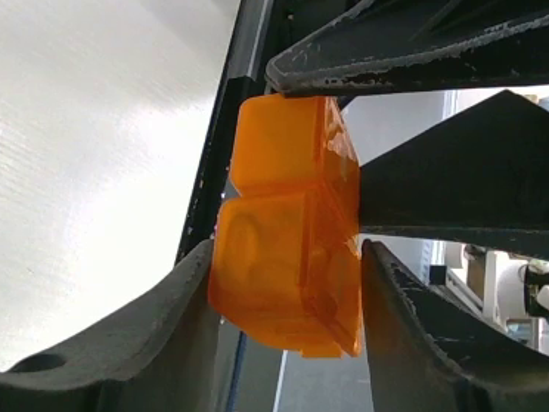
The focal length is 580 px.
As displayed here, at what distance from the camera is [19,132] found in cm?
28.6

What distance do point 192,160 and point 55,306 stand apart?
0.138m

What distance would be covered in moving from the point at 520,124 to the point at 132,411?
13.8 centimetres

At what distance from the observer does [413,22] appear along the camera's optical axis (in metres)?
0.131

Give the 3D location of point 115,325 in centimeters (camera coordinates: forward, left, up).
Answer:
(9.5, 2.5, -1.9)

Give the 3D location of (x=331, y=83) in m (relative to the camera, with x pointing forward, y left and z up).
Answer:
(0.132, -0.013, 0.028)

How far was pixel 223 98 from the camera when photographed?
429 mm

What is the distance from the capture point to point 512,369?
0.224 ft

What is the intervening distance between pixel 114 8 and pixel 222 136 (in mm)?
124

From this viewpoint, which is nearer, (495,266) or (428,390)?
(428,390)

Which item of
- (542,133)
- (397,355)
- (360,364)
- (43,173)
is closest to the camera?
(397,355)

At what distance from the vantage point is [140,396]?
0.079 m

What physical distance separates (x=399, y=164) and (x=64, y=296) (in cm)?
21.2

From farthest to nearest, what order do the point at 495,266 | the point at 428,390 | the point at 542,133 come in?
the point at 495,266 > the point at 542,133 > the point at 428,390

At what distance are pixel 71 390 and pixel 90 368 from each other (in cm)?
1.8

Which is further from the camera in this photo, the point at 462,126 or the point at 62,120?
the point at 62,120

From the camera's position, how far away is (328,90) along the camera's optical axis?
13.4 centimetres

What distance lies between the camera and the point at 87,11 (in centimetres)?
32.0

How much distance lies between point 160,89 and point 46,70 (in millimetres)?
85

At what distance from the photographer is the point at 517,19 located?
11.2 centimetres

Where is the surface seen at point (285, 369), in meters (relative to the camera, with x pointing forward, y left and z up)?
(0.493, -0.010, -0.138)

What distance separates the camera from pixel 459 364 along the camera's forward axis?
0.072 metres
